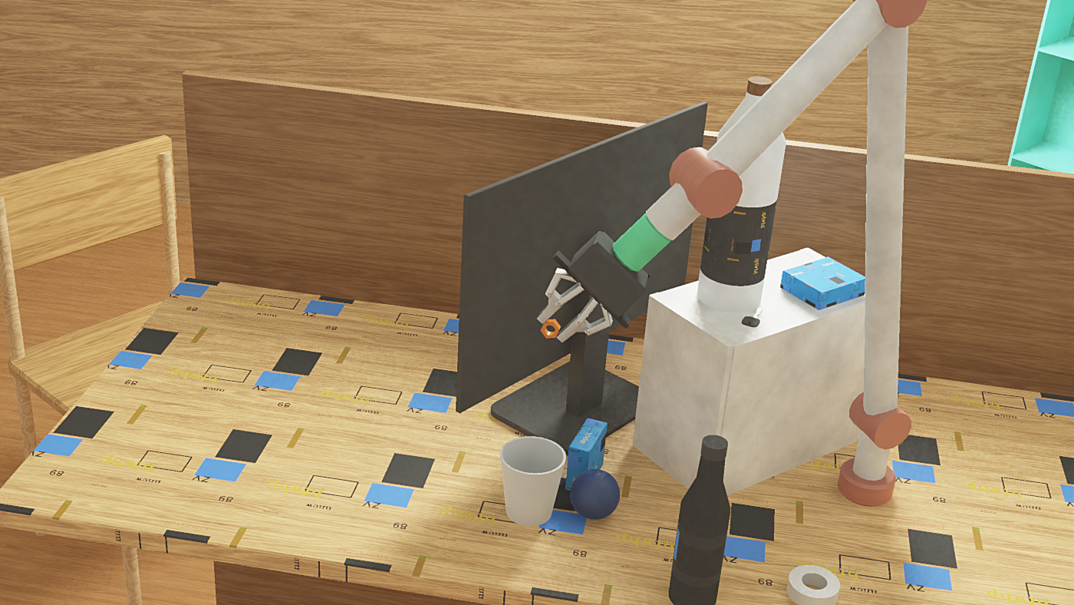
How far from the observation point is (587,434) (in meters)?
1.88

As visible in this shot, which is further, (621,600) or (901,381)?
(901,381)

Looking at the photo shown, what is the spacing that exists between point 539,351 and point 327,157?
0.59 m

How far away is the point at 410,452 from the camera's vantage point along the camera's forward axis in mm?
1941

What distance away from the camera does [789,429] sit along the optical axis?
75.45 inches

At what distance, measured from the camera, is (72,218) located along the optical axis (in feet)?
9.31

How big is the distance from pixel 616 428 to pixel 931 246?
0.60m

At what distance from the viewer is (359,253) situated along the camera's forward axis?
7.748 feet

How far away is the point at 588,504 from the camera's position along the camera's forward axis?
1794mm

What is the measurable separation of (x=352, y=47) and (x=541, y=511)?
2.87m

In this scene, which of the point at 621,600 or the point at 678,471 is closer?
the point at 621,600

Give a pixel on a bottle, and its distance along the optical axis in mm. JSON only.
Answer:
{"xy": [743, 226], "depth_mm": 1785}

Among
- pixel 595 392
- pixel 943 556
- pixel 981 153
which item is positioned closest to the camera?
pixel 943 556

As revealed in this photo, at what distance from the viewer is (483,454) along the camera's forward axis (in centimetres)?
194.7

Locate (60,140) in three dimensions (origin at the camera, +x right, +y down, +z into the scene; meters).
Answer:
(-1.562, -0.530, 4.507)

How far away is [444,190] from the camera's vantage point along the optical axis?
7.477 ft

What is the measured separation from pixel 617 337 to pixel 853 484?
522 mm

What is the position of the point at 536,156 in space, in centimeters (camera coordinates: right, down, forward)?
(-0.1, -23.7, 222.4)
